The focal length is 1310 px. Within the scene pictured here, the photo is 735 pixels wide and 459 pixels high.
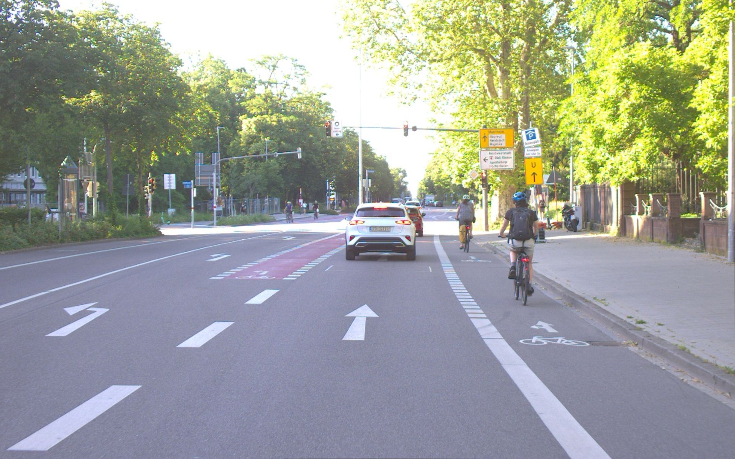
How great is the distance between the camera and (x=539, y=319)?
18.1 m

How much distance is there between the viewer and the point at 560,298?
21.9 metres

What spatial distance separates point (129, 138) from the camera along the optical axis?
2505 inches

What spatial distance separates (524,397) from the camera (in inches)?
424

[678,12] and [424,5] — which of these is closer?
[678,12]

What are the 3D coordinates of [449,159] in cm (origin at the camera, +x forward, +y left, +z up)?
(7332, -473, 364)

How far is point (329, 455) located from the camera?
319 inches

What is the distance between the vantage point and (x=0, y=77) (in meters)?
41.5

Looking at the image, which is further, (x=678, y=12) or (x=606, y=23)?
(x=606, y=23)

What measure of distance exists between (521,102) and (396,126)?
688 cm

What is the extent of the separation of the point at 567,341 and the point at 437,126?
180 feet

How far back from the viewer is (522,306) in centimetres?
2000

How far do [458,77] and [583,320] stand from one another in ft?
189

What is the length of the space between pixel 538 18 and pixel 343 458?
60.4 m

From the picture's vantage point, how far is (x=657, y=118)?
4284 cm

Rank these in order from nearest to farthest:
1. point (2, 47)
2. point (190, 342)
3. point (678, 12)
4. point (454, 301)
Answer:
point (190, 342) → point (454, 301) → point (2, 47) → point (678, 12)

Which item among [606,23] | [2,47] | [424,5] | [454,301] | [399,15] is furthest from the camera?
[399,15]

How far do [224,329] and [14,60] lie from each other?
27.0 m

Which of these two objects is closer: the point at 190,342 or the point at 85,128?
the point at 190,342

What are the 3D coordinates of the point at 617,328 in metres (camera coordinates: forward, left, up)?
(17.05, -3.28, -1.34)

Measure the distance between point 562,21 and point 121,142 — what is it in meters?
23.2

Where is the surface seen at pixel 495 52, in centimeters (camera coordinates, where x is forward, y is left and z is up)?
(7375, -733, 961)

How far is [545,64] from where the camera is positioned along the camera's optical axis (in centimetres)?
7273
